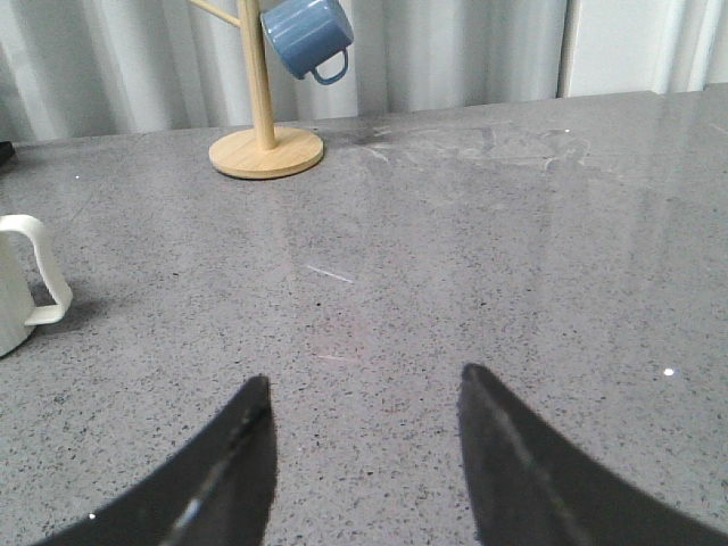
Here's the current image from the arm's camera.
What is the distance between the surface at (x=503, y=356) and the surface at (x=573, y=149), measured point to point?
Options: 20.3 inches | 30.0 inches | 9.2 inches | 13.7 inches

13.7 inches

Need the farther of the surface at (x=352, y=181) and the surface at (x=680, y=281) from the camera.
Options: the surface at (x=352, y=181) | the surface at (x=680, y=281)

the surface at (x=352, y=181)

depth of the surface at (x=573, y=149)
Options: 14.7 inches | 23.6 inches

23.6 inches

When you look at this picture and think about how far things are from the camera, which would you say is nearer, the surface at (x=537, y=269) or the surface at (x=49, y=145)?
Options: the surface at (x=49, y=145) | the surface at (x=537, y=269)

the surface at (x=537, y=269)

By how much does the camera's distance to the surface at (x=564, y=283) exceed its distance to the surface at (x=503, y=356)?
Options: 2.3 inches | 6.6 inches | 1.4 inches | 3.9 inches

2.3 inches

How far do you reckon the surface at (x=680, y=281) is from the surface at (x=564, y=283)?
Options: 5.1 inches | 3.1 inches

3.1 inches

